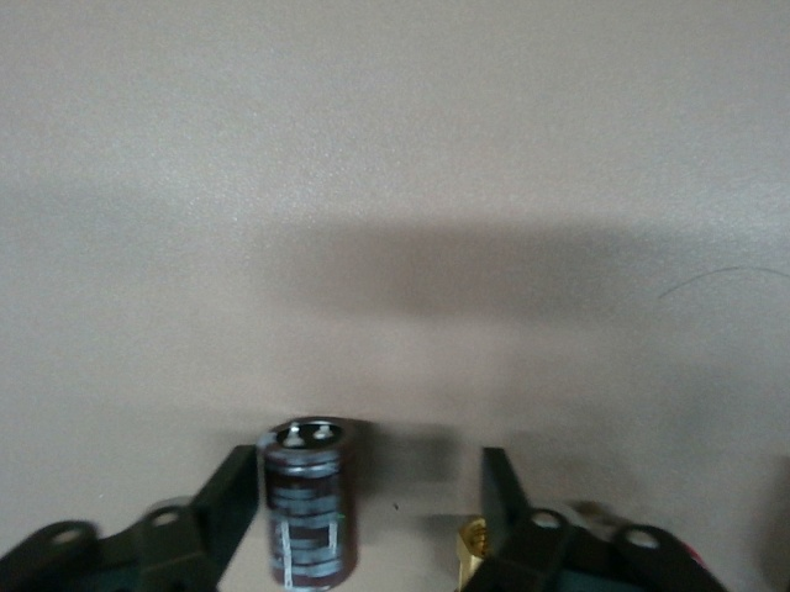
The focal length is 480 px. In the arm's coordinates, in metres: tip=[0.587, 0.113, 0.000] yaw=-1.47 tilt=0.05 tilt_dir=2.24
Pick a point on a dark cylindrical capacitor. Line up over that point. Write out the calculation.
Dark cylindrical capacitor: pixel (305, 455)
Where the gripper would land: (368, 482)
Error right in the image ≈ -0.016 m
Error up in the image ≈ 0.021 m
Image right, in the arm's axes = (cos(yaw), sin(yaw)) = (cos(-1.47), sin(-1.47)) = (0.101, -0.995)
Image up, in the arm's axes = (-sin(yaw), cos(yaw)) = (0.995, 0.101)
Move = error right × image right + error up × image up = -0.016 × (0.101, -0.995) + 0.021 × (0.995, 0.101) = (0.019, 0.018) m
Target = tip + move = (0.587, 0.113) + (0.019, 0.018) = (0.606, 0.131) m
Distance to move = √(0.019² + 0.018²) = 0.026 m
Lined up before the move (within 0.02 m)? 0.026 ≥ 0.02, so no
